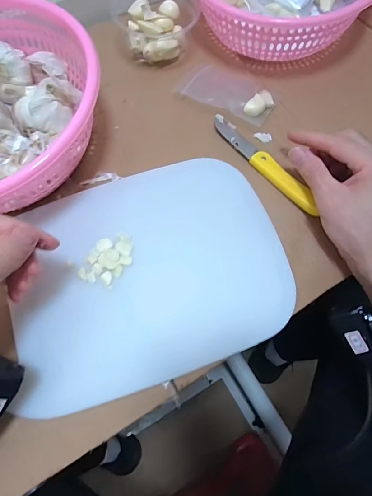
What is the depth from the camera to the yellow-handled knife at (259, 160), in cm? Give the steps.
Edges: (214, 120), (317, 210)
Physical size across the view ~ 15.7 cm
Size in pixels = sqrt((317 - 214)**2 + (210 - 120)**2) = 137 px
Focal length ~ 340 px
Depth = focal length * physical size / size in pixels = 340 * 15.7 / 137 = 39.0 cm
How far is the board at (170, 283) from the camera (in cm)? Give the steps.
Edges: (12, 328), (280, 239)
Physical size across the view ~ 28.5 cm
Size in pixels = sqrt((280 - 12)**2 + (328 - 239)**2) = 282 px
Depth = focal length * physical size / size in pixels = 340 * 28.5 / 282 = 34.4 cm
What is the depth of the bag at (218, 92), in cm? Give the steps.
Edges: (189, 75), (272, 109)
Physical size across the view ~ 11.4 cm
Size in pixels = sqrt((272 - 189)**2 + (109 - 75)**2) = 90 px
Depth = focal length * physical size / size in pixels = 340 * 11.4 / 90 = 43.1 cm
